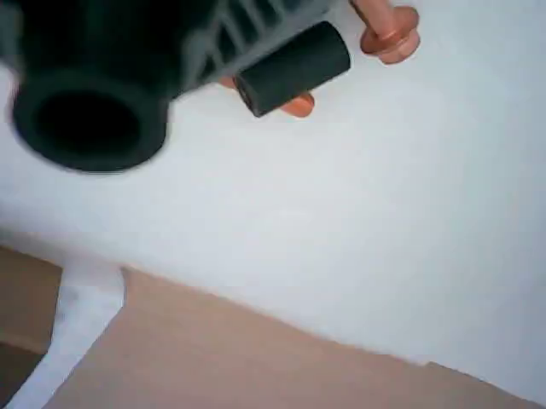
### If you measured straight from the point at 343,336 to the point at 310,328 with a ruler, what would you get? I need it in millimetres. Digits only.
20

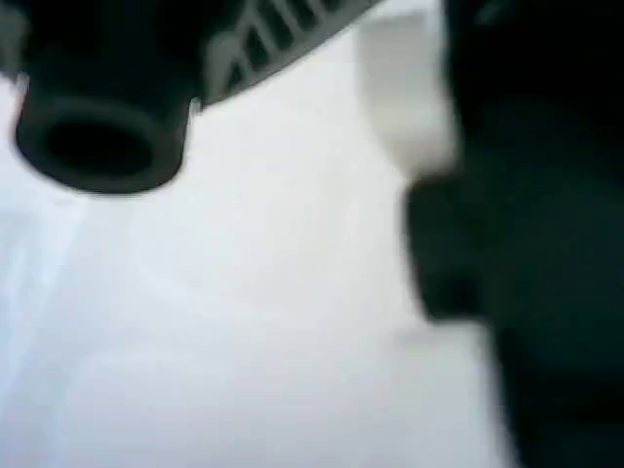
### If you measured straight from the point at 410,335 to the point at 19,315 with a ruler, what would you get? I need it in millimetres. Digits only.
226

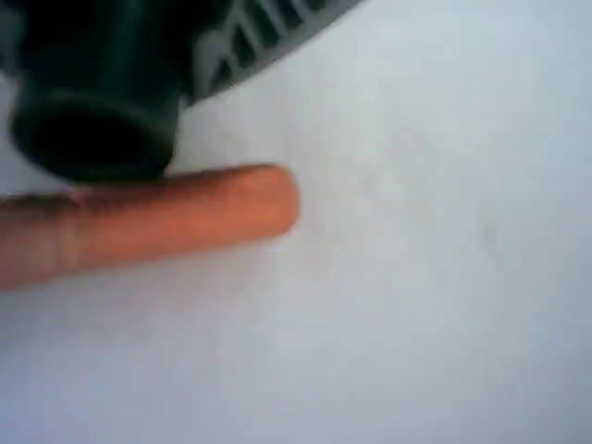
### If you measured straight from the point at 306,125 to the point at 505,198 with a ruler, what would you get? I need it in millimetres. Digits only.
68

